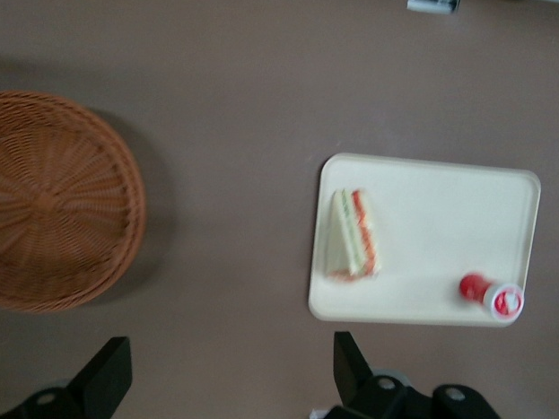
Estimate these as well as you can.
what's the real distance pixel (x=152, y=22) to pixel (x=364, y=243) Around 45.4 centimetres, point to point.
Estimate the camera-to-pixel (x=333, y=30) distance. Approximately 53.4 centimetres.
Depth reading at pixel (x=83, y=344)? 53.4 centimetres or so.
